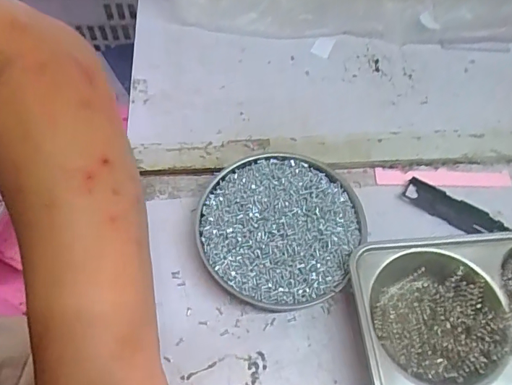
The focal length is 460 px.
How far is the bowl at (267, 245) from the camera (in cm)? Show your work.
Edge pixels: (194, 231), (367, 231)
Actual span: about 14.1 cm
Span in the image = 367 - 194 = 173 px
Distance = focal length * actual span / span in the image = 460 * 14.1 / 173 = 37.5 cm
